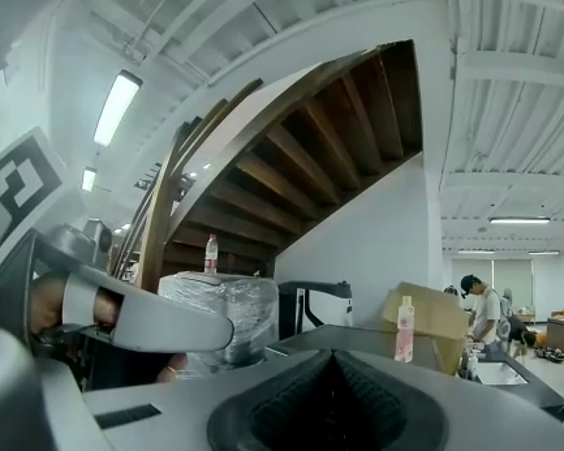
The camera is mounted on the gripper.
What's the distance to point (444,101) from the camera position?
About 98.1 cm.
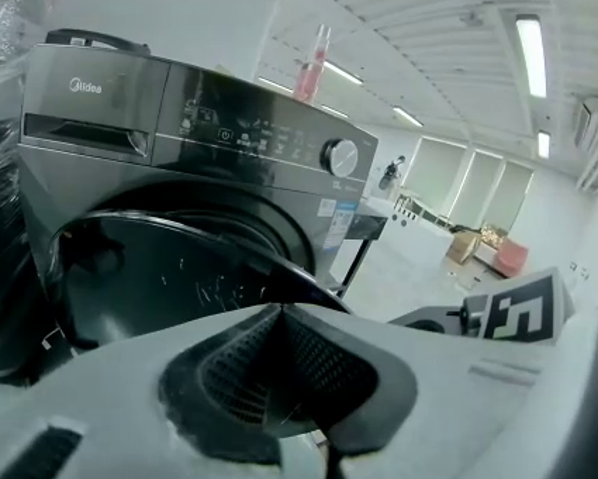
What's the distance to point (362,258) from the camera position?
About 130.8 cm.
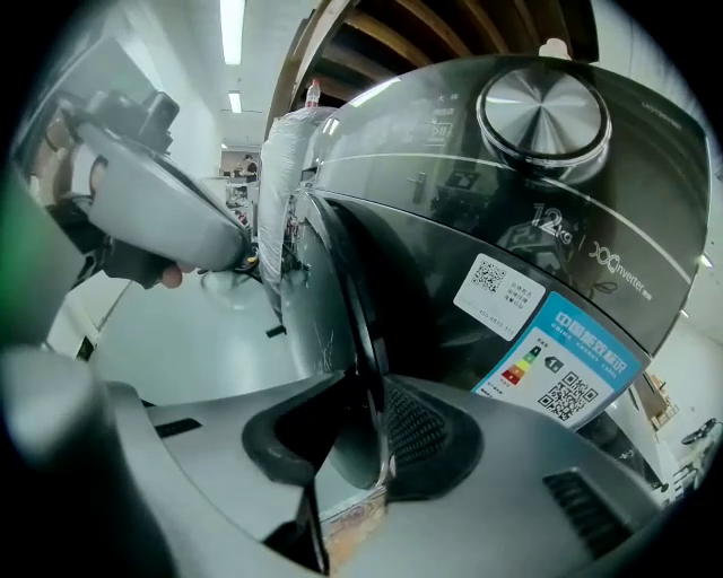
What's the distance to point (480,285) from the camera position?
About 8.3 cm.
